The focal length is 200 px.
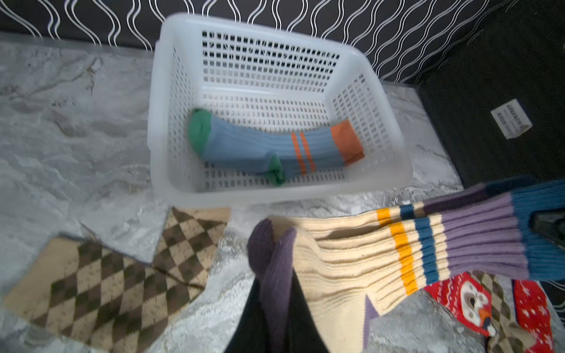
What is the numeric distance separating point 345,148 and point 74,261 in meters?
0.411

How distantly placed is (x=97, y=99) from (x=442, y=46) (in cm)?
76.5

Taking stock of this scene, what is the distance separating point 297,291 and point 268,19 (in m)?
0.434

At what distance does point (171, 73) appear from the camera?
24.5 centimetres

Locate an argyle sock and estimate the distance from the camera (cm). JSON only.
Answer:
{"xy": [106, 284], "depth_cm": 22.5}

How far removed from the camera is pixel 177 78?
0.877ft

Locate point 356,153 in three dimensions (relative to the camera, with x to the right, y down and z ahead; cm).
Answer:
(14.2, -2.5, 36.3)

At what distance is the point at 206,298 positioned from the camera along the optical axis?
0.251 meters

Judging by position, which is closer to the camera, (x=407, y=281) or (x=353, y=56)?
(x=407, y=281)

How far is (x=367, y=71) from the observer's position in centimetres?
36.2

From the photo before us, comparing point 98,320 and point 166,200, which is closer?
point 166,200

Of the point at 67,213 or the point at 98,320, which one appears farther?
the point at 67,213

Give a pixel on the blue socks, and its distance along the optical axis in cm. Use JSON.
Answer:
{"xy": [268, 143], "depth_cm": 33.5}

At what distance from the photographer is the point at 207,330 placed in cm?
23.9

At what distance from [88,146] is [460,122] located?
28.71 inches

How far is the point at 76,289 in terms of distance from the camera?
8.58 inches

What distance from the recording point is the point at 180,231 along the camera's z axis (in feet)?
0.873

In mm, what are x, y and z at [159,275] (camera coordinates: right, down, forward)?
(-142, 120, 234)

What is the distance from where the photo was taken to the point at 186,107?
0.942 ft
